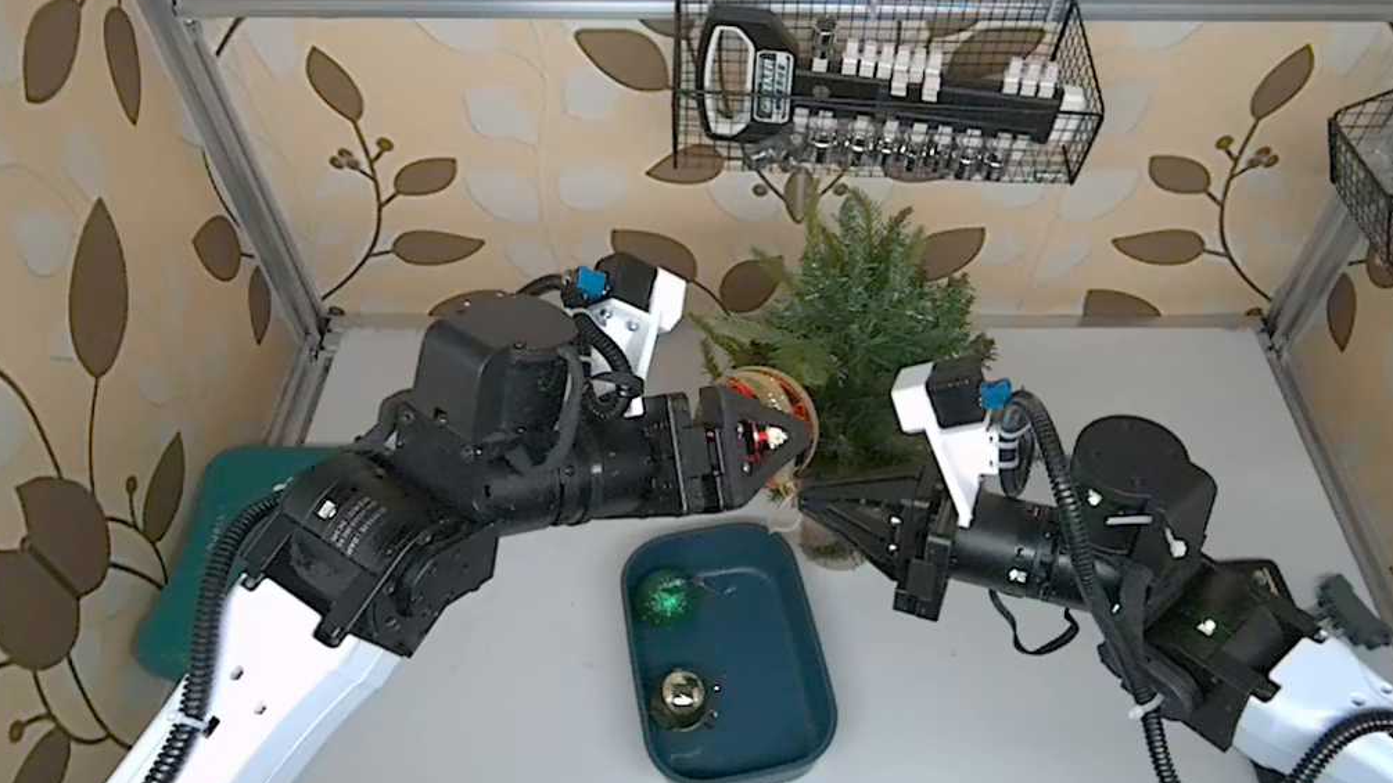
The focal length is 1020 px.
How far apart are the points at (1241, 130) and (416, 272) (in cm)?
93.2
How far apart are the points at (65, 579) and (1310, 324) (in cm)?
133.0
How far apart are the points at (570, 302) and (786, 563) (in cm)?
46.8
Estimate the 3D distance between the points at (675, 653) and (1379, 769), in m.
0.592
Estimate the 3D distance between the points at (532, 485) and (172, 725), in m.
0.179
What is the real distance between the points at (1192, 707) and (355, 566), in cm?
41.8
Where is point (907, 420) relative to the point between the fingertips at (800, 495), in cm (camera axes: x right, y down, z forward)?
5.6, -4.7, -7.2
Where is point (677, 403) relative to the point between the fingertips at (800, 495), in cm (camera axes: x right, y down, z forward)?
-7.2, -5.6, -12.1
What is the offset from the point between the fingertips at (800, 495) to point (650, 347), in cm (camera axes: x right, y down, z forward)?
-8.8, -8.8, -9.1
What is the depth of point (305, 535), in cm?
43.5
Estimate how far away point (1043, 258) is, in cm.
120.3
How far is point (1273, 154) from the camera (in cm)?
109.3
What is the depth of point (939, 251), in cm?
117.8
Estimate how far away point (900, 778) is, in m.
0.879
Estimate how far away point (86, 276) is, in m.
0.851
